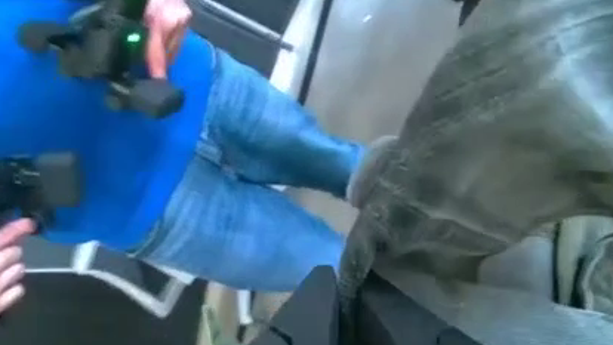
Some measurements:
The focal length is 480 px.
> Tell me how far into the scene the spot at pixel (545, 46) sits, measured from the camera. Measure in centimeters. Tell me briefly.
Looks like 8.5 centimetres.
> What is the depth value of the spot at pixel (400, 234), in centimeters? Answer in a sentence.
The camera is 9.7 centimetres from the spot at pixel (400, 234).
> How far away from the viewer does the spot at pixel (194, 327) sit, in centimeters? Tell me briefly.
Roughly 219.7 centimetres.
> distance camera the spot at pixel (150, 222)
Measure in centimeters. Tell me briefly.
Roughly 77.0 centimetres from the viewpoint.
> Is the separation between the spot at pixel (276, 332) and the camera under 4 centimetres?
No
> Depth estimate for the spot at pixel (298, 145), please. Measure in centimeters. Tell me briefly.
96.8 centimetres or so.
